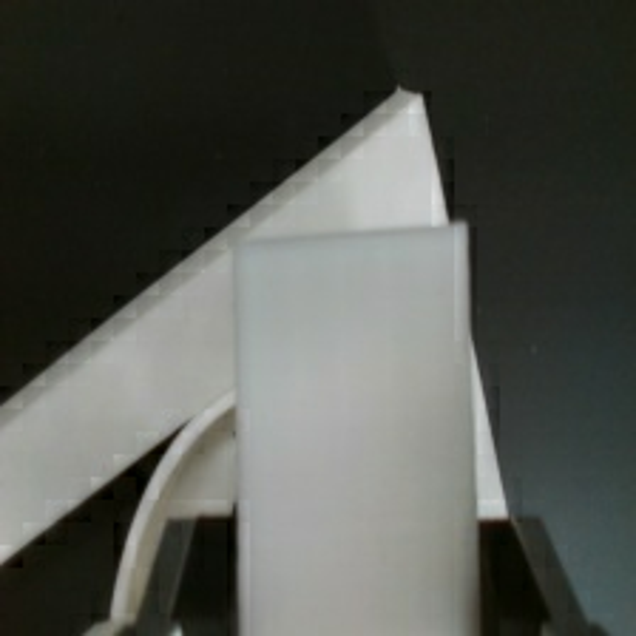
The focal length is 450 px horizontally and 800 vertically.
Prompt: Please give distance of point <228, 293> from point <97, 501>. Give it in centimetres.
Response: The distance of point <228, 293> from point <97, 501> is about 8.1 cm.

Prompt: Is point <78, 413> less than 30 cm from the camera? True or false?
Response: true

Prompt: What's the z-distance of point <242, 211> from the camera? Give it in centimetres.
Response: Point <242, 211> sits 14.8 cm from the camera.

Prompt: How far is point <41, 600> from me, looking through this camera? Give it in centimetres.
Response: The estimated depth of point <41, 600> from the camera is 17.0 cm.

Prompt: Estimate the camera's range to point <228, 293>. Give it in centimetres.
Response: The estimated depth of point <228, 293> from the camera is 12.2 cm.

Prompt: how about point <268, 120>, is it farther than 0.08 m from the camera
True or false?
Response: true

